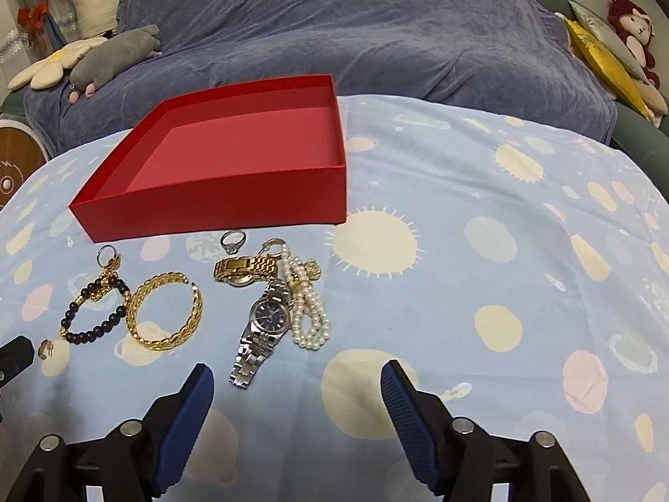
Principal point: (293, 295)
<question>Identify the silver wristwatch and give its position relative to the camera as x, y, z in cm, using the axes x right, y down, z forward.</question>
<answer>[-1.4, 2.0, 17.5]</answer>
